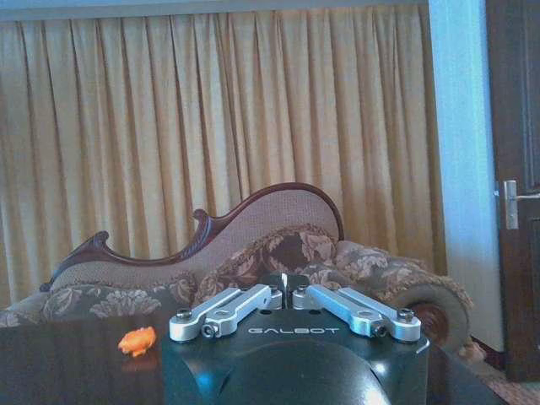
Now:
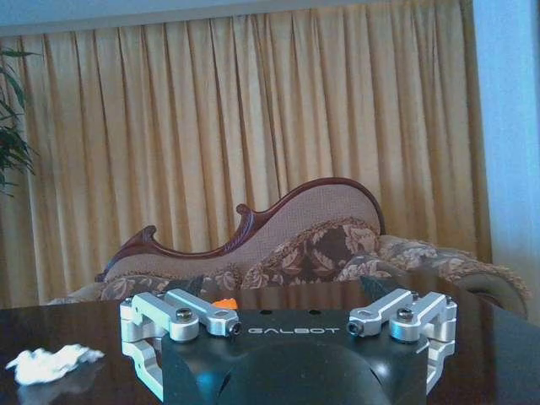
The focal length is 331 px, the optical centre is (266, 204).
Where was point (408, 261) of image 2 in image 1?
[361, 270]
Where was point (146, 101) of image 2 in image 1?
[101, 99]
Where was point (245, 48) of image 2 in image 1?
[207, 47]
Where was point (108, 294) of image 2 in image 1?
[51, 307]
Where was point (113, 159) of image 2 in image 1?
[65, 159]
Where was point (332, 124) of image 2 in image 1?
[294, 127]
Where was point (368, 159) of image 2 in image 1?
[330, 163]
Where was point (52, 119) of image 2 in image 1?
out of view
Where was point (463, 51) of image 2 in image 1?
[422, 58]
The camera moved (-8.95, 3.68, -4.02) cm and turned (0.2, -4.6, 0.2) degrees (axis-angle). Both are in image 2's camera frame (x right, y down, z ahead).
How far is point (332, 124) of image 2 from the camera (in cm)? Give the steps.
In image 1: (294, 127)
Lens distortion: small
Without the rotation = (294, 127) rotated by (-0.2, 4.6, -0.2) degrees = (321, 127)
Disparity in x = 321 - 332 = -11 px
Pixels from centre = 321 - 266 = 55 px
Depth = (focal length * move right - pixels from centre * move ahead) / disparity = (331 * (-8.95) - 55 * (-4.02)) / (-11) = (-2962.45 - (-221.1)) / (-11) = -2741.35 / (-11) = 249.2 cm
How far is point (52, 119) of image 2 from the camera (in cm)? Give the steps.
In image 1: out of view, so can't triangulate
Depth ≈ 244.3 cm
